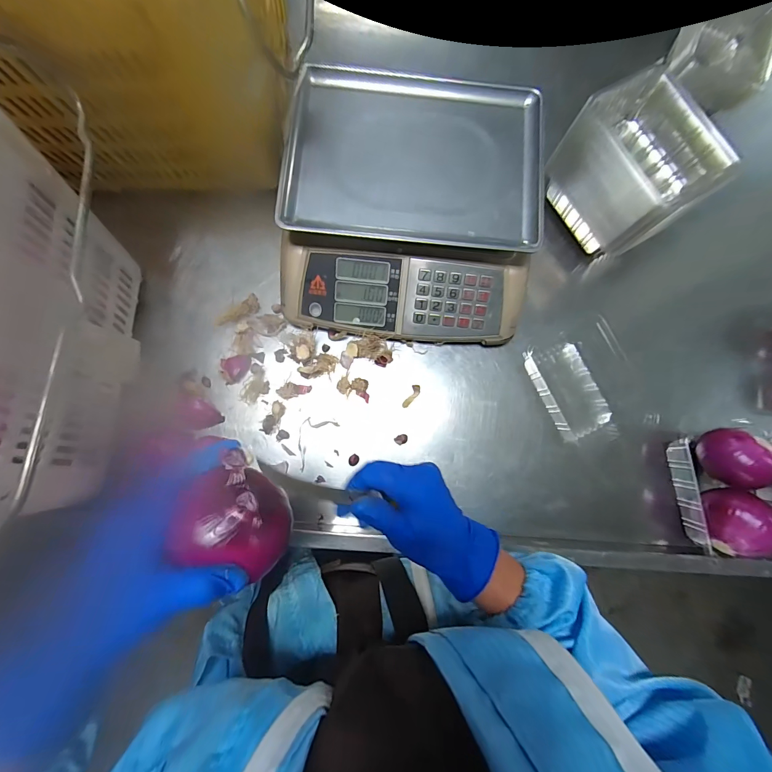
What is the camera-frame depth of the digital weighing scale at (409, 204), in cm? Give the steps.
Edges: (405, 74), (407, 341)
Real span across the line of sight ≈ 38.0 cm
Span in the image = √((407 - 405)² + (341 - 74)²) = 267 px
Focal length ≈ 350 px
Distance = focal length × real span / span in the image = 350 × 38.0 / 267 = 49.8 cm
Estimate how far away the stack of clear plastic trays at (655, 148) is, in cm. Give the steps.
Edges: (555, 212), (701, 109)
Real span across the line of sight ≈ 25.5 cm
Span in the image = √((701 - 555)² + (212 - 109)²) = 179 px
Distance = focal length × real span / span in the image = 350 × 25.5 / 179 = 49.9 cm
